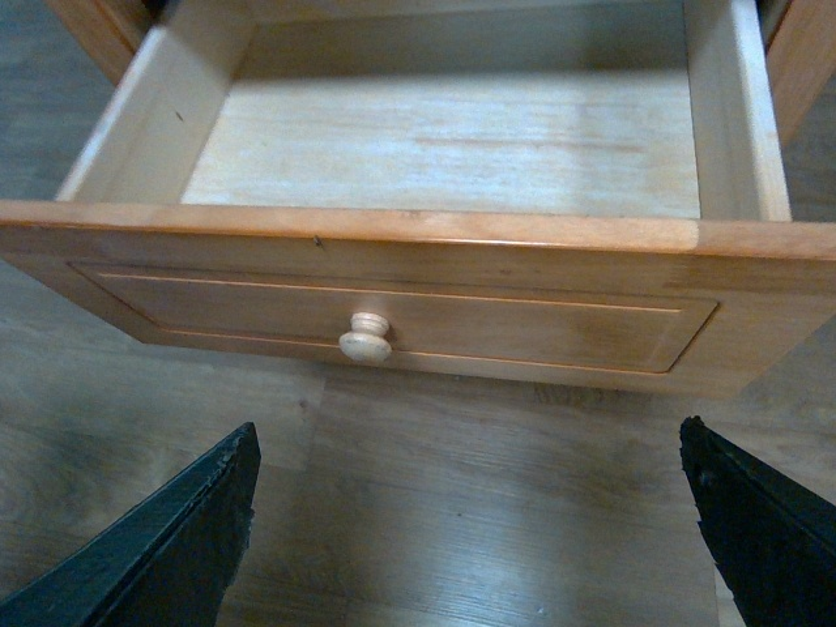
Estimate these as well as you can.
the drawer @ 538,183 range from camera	31.2 cm.
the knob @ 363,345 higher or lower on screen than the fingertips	Higher.
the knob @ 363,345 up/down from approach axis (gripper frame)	Down by 5.8 cm.
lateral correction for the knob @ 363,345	Left by 3.3 cm.
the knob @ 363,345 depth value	23.6 cm.
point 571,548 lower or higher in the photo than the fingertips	Lower.
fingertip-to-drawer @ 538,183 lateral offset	Right by 6.3 cm.
